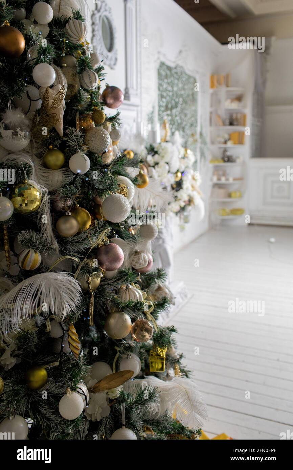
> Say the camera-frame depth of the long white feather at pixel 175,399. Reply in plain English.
The depth is 6 ft.
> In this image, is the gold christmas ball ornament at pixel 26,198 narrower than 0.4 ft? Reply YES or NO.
YES
